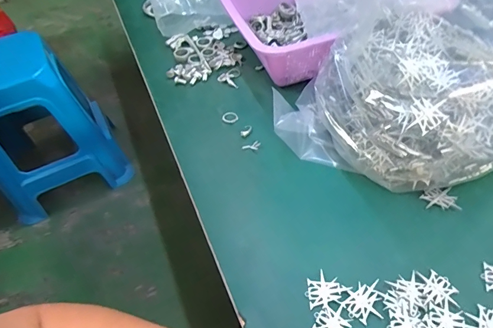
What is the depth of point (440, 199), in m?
0.385
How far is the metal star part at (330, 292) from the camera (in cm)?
33.1
